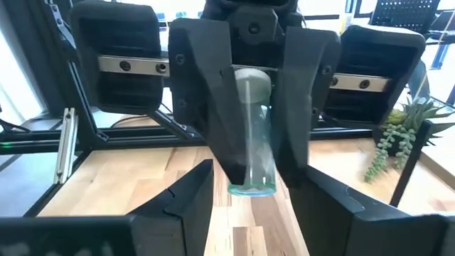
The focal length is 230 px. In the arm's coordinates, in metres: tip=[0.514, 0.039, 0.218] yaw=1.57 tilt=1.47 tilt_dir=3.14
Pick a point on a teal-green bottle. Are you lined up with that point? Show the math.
Teal-green bottle: at (254, 135)
Going straight down, the gripper lands at: (254, 167)
Error right in the picture ≈ 0.000 m
Error up in the picture ≈ 0.001 m
Picture right, in the arm's axes = (cos(yaw), sin(yaw)) = (cos(1.57), sin(1.57)) = (0.001, 1.000)
Picture up, in the arm's axes = (-sin(yaw), cos(yaw)) = (-1.000, 0.001)
Move = error right · picture right + error up · picture up = 0.000 · (0.001, 1.000) + 0.001 · (-1.000, 0.001) = (-0.001, 0.000) m
Target = tip + move = (0.514, 0.039) + (-0.001, 0.000) = (0.513, 0.039) m
Distance to move = √((-0.001)² + 0.000²) = 0.001 m
Lined up (within 0.02 m)? 0.001 < 0.02, so yes
